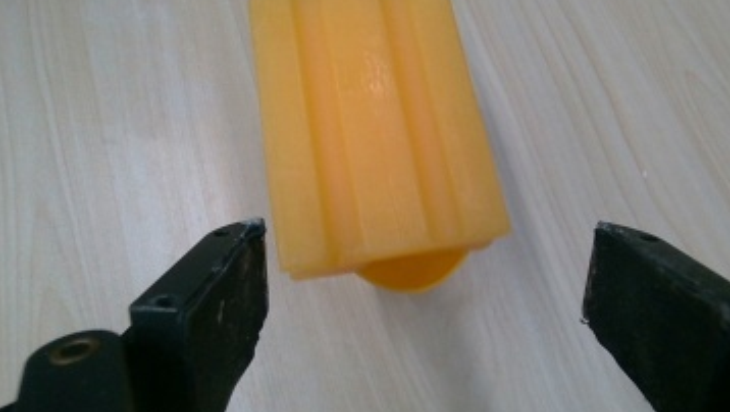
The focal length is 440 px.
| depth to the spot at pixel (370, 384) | 0.202 m |
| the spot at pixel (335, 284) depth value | 0.215 m |
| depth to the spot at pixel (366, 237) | 0.131 m |
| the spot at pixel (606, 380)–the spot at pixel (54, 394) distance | 0.218 m |
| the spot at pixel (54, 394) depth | 0.055 m |
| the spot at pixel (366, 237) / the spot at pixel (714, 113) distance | 0.232 m |
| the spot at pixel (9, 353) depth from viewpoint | 0.209 m |
